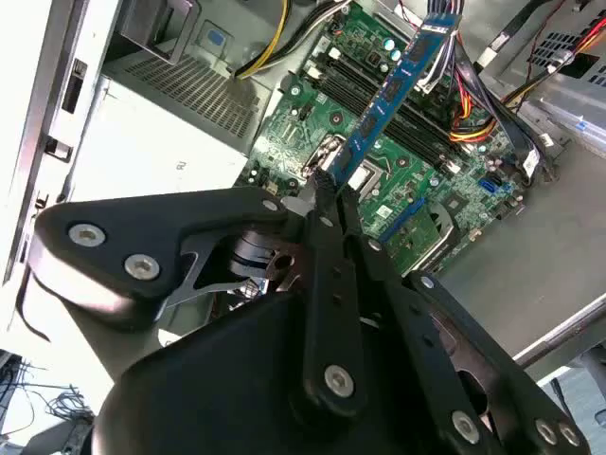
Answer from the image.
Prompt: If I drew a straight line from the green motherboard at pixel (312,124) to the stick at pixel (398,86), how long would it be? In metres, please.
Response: Approximately 0.19 metres.

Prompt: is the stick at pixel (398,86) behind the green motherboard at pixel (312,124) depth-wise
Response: No.

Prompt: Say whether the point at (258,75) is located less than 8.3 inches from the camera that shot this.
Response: No.

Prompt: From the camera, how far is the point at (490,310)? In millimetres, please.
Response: Approximately 339 millimetres.

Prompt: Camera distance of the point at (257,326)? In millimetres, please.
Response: Approximately 75 millimetres.

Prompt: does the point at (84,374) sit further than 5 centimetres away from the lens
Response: Yes.

